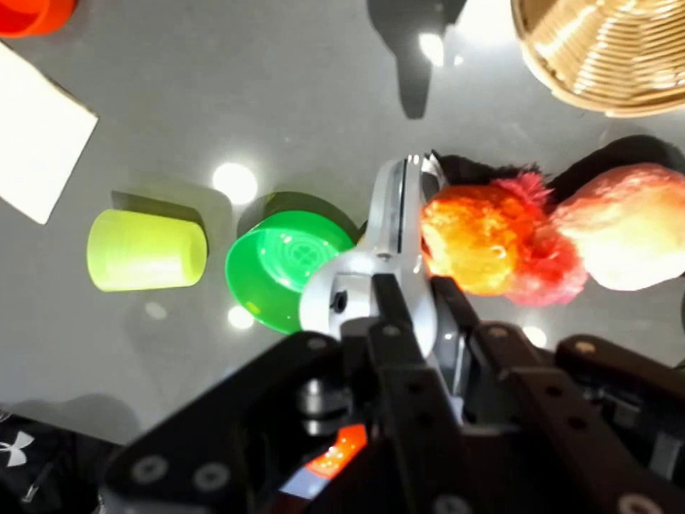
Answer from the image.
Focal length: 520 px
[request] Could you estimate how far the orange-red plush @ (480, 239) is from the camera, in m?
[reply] 0.35 m
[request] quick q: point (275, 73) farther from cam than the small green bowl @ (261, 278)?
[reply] No
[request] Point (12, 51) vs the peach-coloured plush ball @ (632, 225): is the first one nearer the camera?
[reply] No
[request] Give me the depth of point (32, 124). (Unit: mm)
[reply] 456 mm
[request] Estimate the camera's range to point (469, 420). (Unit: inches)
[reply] 5 in
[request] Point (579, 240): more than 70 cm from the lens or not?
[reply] No
